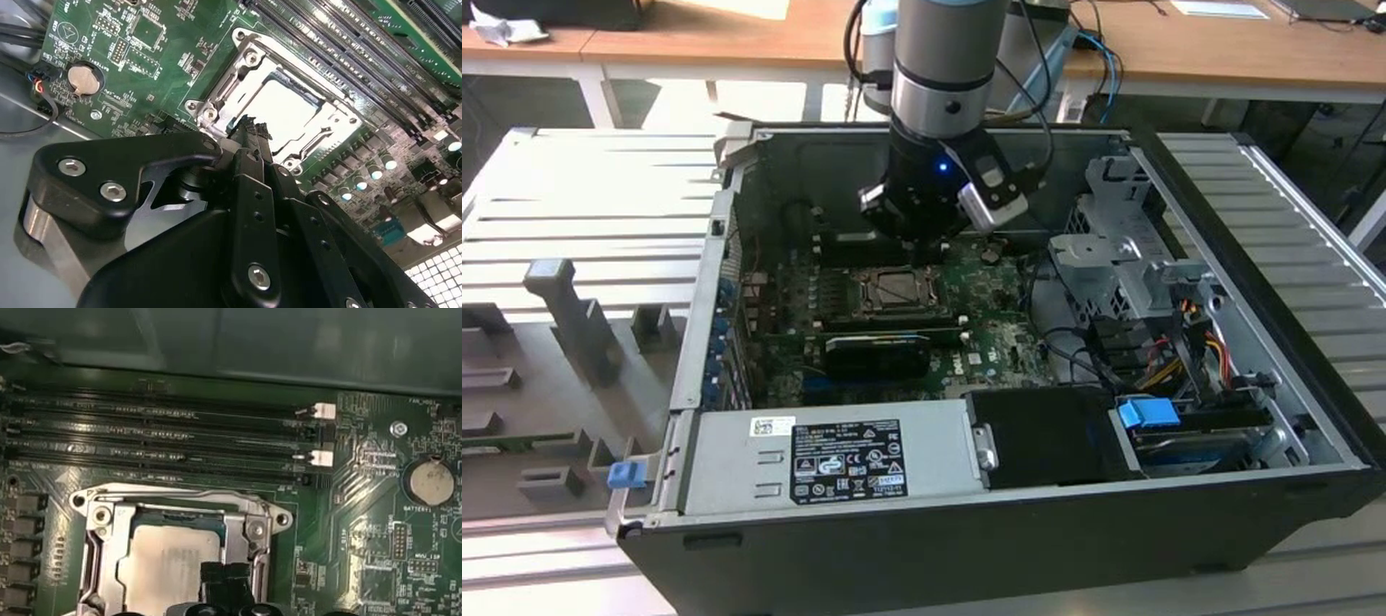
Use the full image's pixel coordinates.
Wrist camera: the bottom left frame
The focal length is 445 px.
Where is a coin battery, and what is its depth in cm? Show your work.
Position in the image: (429, 480)
Opposite edges: (410, 463), (448, 500)
Span in pixels = √((448 - 410)² + (500 - 463)²) = 53 px
True span ≈ 2.3 cm
Distance = focal length · true span / span in pixels = 445 · 2.3 / 53 = 19.3 cm
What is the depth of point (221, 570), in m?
0.146
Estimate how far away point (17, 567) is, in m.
0.194
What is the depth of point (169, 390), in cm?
20.9
